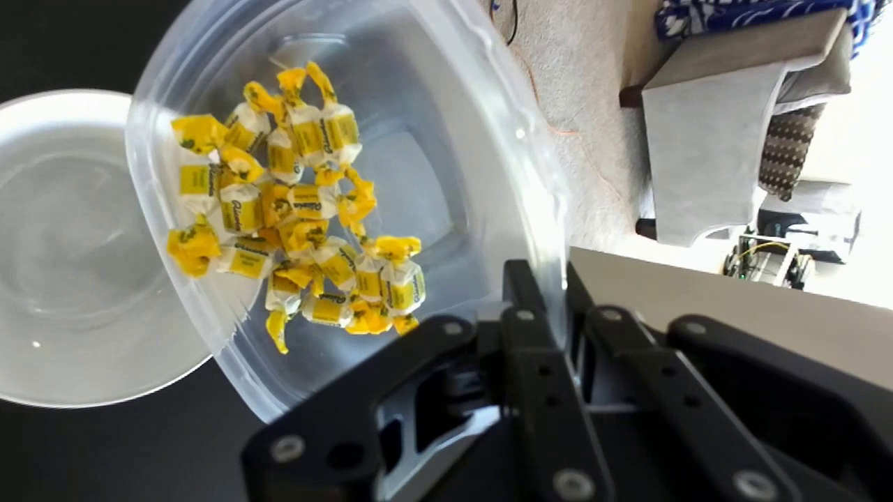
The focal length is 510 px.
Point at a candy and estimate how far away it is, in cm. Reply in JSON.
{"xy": [326, 311], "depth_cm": 20.5}
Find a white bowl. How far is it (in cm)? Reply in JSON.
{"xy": [66, 255], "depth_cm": 32.1}
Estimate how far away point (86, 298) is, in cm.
33.1
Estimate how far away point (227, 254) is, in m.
0.20
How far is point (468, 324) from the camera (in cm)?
12.5
